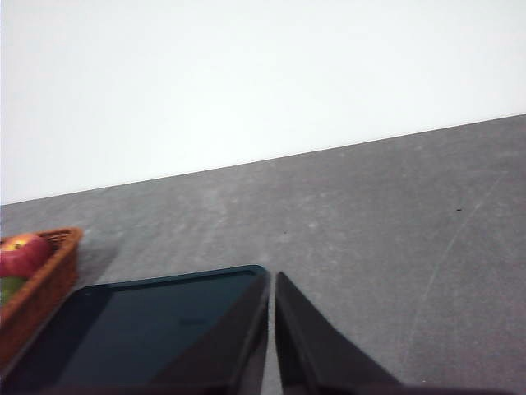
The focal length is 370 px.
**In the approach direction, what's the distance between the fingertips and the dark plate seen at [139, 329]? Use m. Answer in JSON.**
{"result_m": 0.22}

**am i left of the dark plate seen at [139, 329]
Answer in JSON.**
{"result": false}

